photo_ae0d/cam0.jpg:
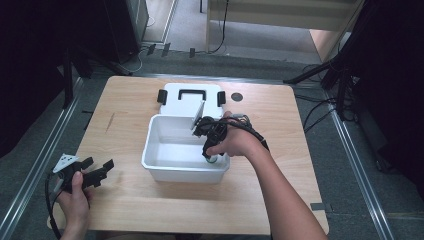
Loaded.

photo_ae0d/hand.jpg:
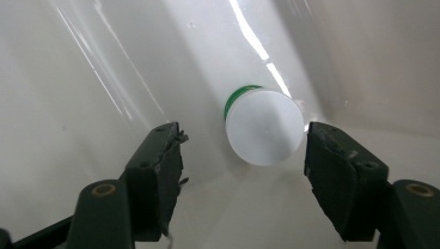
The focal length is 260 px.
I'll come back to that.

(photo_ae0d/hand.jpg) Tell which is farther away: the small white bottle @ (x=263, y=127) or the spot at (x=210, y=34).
The spot at (x=210, y=34)

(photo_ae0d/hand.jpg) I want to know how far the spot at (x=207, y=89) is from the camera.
Roughly 18.5cm

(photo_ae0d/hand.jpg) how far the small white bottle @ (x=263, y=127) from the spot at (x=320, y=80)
Roughly 7.6cm

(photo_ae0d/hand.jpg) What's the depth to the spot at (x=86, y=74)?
Roughly 18.2cm

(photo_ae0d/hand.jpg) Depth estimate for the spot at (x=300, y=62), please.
Roughly 18.2cm

